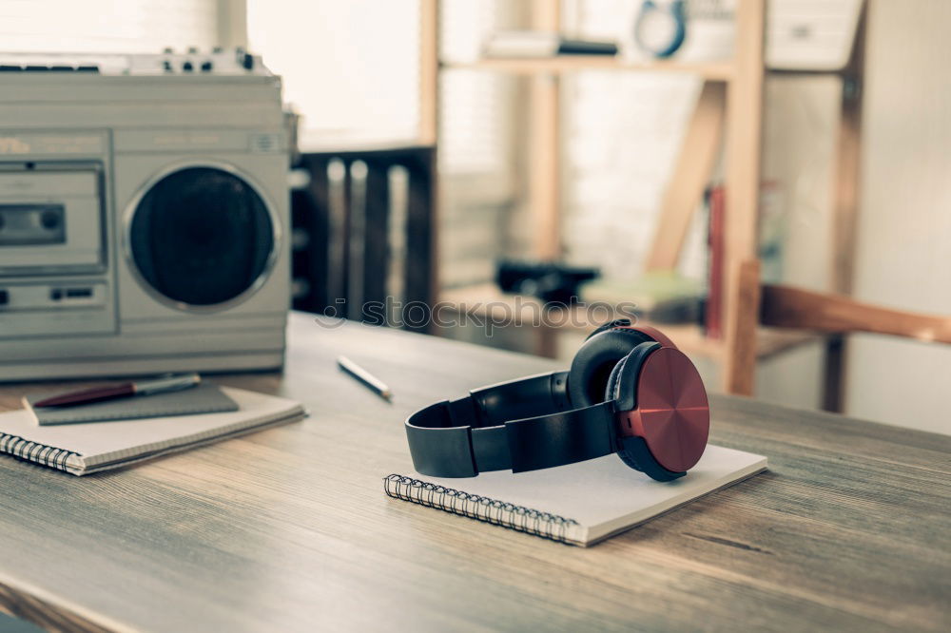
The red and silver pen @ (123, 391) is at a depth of 1.179 metres.
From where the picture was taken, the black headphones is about 0.977 metres away.
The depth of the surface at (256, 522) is 0.967 metres.
